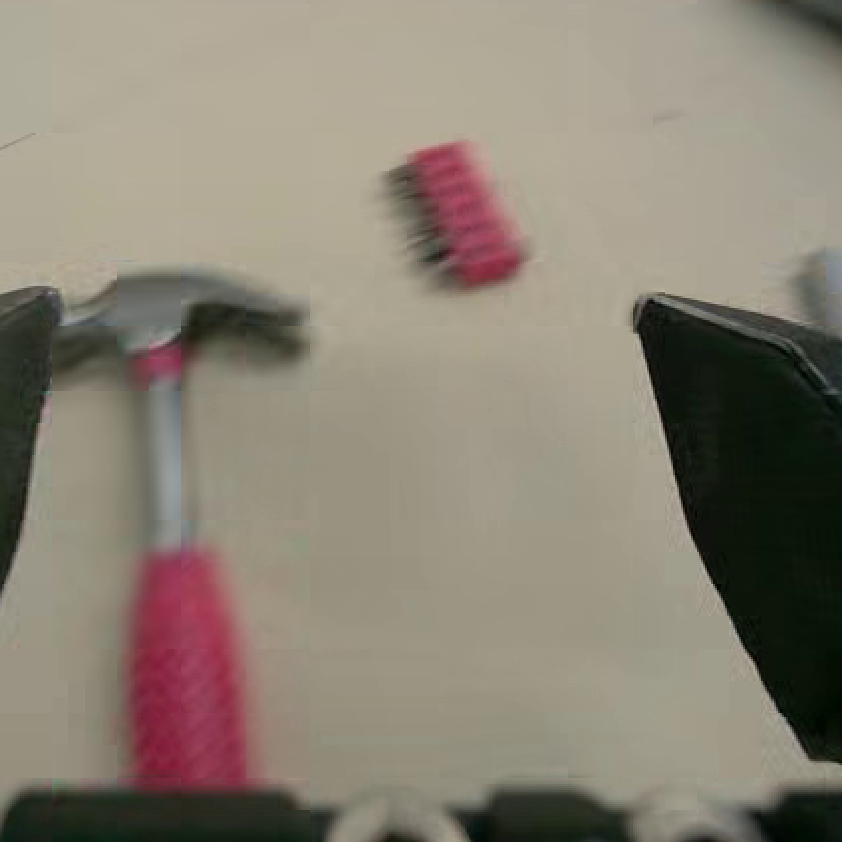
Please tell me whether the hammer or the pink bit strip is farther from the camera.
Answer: pink bit strip
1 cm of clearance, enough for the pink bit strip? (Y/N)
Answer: N
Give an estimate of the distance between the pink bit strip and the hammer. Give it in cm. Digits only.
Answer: 11.9
